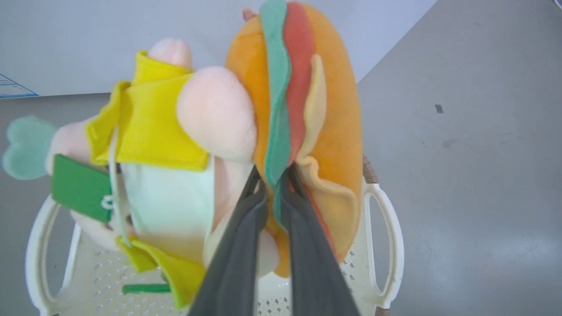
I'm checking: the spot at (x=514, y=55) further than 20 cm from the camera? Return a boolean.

True

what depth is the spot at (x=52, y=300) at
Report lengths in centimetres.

~16.4 cm

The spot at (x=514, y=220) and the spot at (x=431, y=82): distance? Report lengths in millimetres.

~336 mm

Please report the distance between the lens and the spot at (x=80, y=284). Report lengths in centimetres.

~19.2 cm

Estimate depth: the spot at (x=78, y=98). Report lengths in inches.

~13.9 in

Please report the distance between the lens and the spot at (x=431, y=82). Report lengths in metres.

~0.487 m

